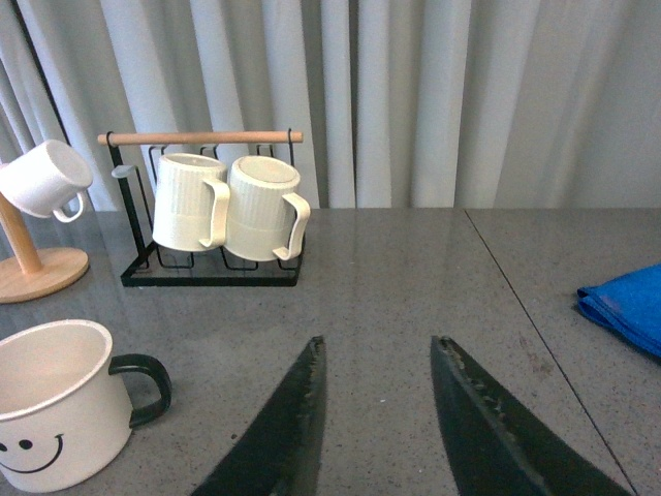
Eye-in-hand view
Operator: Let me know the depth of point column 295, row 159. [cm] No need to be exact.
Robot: About 70 cm from the camera.
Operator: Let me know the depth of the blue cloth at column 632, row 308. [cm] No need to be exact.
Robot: About 43 cm from the camera.
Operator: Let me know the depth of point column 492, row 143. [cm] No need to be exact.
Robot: About 69 cm from the camera.
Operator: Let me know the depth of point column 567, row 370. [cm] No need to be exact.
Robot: About 38 cm from the camera.
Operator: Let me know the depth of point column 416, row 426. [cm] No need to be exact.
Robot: About 34 cm from the camera.
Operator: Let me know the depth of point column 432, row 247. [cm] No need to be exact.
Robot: About 60 cm from the camera.
